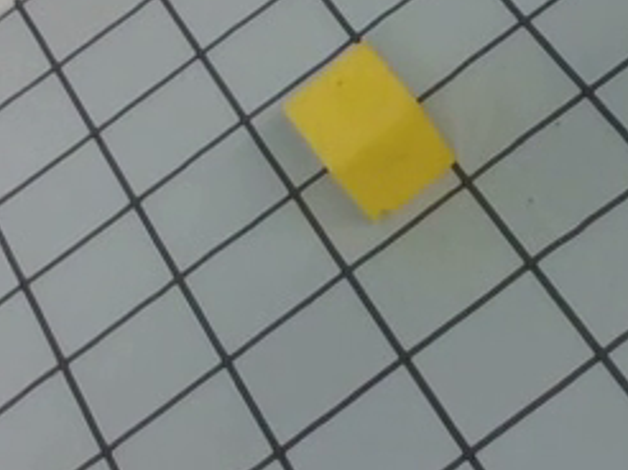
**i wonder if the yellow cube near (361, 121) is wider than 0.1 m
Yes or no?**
No.

